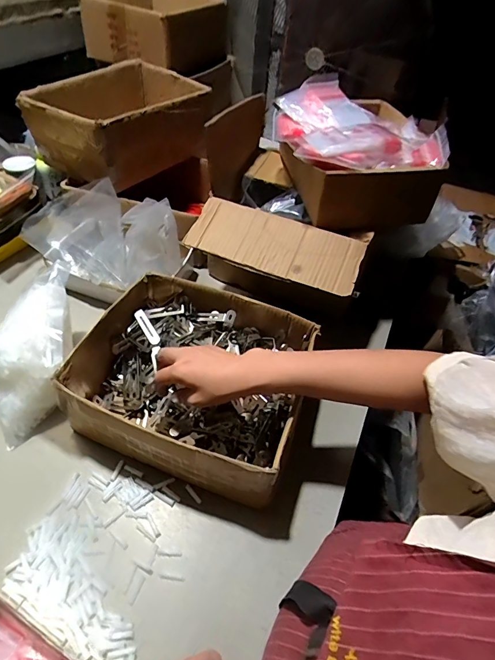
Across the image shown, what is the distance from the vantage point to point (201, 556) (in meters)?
0.48

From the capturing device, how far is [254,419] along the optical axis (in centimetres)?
58.4

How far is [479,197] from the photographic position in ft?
4.77

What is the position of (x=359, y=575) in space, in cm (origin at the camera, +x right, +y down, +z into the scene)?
(8.5, 18.6, 29.1)

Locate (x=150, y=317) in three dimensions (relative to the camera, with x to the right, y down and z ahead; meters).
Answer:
(-0.165, -0.022, 0.648)

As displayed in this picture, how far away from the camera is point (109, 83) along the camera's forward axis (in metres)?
0.91

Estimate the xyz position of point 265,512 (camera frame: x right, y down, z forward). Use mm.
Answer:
(24, 249, 524)

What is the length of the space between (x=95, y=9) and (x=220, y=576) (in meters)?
1.15

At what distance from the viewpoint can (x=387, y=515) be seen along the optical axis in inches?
37.56

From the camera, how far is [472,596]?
21.5 cm

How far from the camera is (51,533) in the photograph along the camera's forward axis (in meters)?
0.48

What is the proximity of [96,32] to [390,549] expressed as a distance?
3.860 ft

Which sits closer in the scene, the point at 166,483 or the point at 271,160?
the point at 166,483

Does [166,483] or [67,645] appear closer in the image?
[67,645]

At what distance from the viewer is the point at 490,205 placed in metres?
1.42

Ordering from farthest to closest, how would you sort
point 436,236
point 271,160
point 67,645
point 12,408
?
point 436,236
point 271,160
point 12,408
point 67,645

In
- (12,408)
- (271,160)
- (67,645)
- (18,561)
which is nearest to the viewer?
(67,645)

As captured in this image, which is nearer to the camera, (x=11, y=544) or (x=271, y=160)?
(x=11, y=544)

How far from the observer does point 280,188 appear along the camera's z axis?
0.78m

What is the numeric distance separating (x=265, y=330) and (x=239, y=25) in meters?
2.02

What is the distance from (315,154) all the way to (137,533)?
0.60 meters

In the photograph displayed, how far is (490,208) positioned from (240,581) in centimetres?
150.4

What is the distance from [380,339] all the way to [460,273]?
50.4 centimetres
